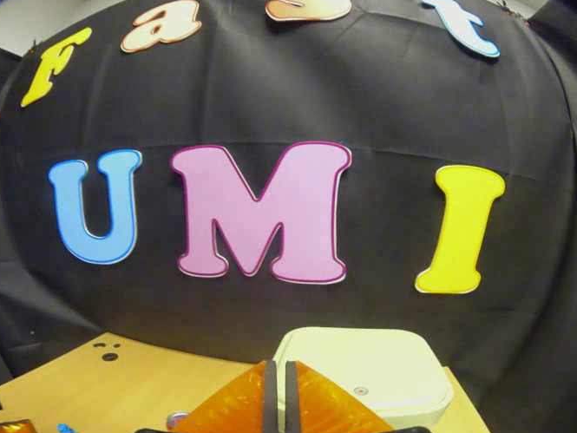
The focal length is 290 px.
Is pixel [183, 307] further away from the camera than pixel [442, 410]?
Answer:
Yes.
What depth does the camera see pixel [205, 83] at, in millimetres? Number only.
Answer:
495
Need depth of pixel [145, 338] from the camera. Answer in millimetres. Number only.
Answer:
702
